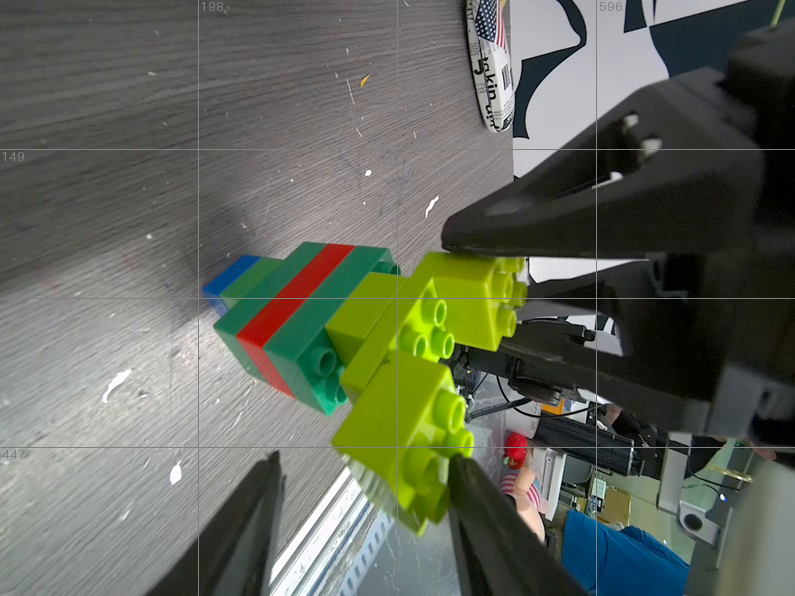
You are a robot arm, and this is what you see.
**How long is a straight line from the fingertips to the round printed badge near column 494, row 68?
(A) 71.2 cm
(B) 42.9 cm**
(B) 42.9 cm

